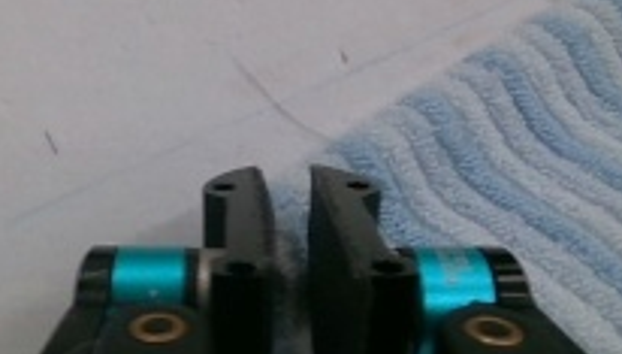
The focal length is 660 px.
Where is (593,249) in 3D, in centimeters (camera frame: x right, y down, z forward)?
(4.3, 1.1, 10.8)

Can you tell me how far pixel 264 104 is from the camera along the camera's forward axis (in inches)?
5.23

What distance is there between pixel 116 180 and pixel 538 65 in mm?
83

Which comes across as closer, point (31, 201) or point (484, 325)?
point (484, 325)

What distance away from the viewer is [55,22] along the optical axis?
0.437 ft

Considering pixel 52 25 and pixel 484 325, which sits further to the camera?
pixel 52 25

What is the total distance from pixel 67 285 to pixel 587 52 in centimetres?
11.1

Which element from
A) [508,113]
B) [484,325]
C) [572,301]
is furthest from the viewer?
[508,113]

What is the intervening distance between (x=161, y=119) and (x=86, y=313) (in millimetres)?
58

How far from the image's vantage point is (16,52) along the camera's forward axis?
0.126m

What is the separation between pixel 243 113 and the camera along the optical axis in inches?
5.13

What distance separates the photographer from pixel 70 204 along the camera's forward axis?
0.363ft

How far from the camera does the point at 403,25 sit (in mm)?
155

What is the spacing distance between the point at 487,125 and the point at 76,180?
0.241ft

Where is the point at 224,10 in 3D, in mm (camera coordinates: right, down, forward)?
(-20, -37, 146)

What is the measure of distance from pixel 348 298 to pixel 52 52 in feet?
0.280

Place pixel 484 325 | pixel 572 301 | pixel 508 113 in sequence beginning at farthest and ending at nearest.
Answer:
pixel 508 113, pixel 572 301, pixel 484 325

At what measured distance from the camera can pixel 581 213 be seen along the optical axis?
0.369 feet

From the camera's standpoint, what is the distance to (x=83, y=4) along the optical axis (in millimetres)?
137

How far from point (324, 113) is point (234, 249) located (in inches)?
2.45

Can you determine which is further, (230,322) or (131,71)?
(131,71)

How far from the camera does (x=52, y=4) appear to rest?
0.136m

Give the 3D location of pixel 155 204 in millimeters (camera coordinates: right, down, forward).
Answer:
(-28, 5, 115)
